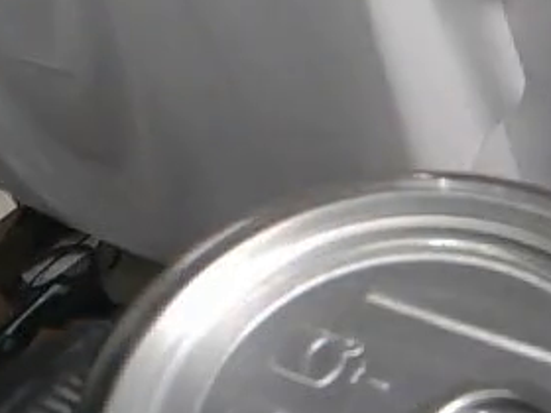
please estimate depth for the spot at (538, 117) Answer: around 1.088 m
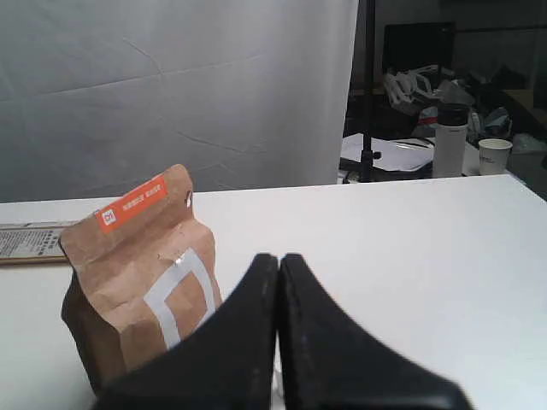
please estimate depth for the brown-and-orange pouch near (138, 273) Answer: around 0.302 m
